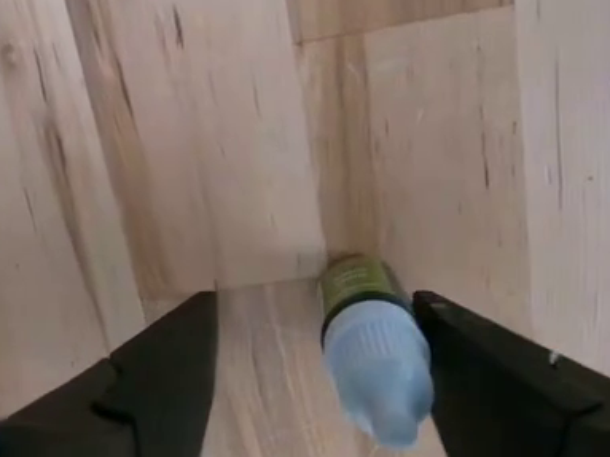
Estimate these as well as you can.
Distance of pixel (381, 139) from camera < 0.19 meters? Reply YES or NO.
YES
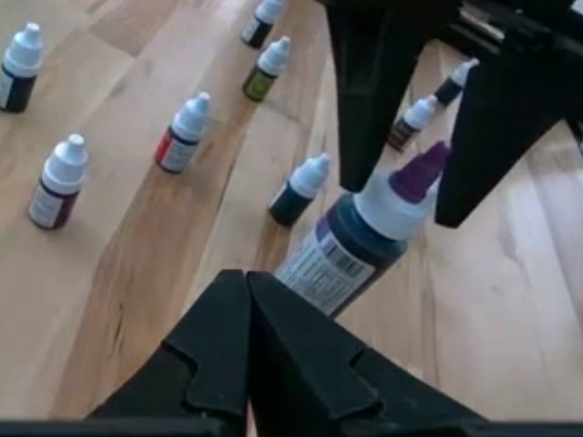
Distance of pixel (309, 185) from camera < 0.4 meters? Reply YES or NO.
YES
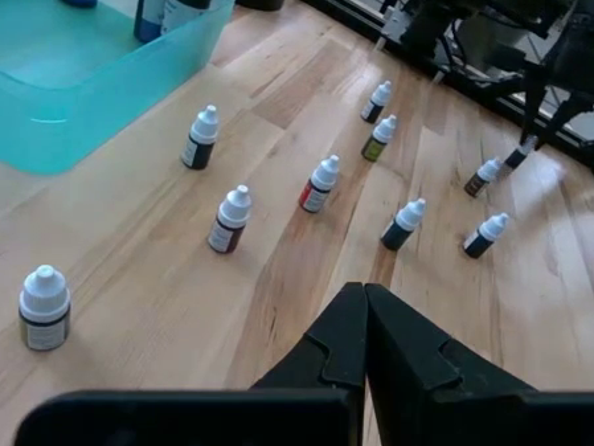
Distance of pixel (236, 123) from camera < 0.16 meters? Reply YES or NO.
NO
